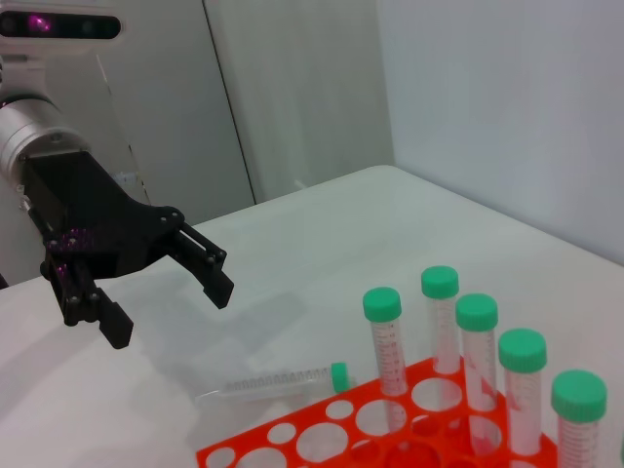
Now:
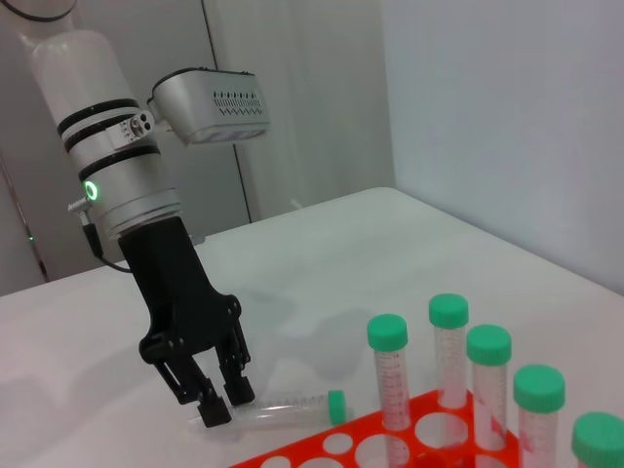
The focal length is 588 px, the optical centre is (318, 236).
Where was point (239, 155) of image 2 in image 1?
[242, 138]
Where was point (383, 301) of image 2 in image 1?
[384, 277]
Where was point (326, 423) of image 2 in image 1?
[329, 392]
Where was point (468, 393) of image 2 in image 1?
[461, 358]
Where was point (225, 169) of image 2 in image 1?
[229, 152]
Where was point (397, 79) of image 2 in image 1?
[393, 57]
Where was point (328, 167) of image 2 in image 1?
[329, 146]
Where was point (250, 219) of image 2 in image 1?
[255, 201]
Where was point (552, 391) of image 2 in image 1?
[534, 352]
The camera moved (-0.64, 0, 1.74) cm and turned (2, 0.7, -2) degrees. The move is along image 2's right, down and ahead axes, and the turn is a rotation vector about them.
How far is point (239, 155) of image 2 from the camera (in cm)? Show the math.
Same point in image 1: (242, 138)
Lens distortion: small
Without the rotation = (242, 138) rotated by (-2, -0.7, 2) degrees = (238, 156)
Parallax in x = 238 − 239 = -1 px, too small to triangulate
Depth by eye ≈ 191.3 cm
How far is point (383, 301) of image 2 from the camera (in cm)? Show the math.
Same point in image 1: (384, 277)
Lens distortion: small
Without the rotation = (384, 277) rotated by (-2, -0.7, 2) degrees = (375, 300)
Parallax in x = 375 − 383 = -8 px, too small to triangulate
Depth by eye ≈ 56.5 cm
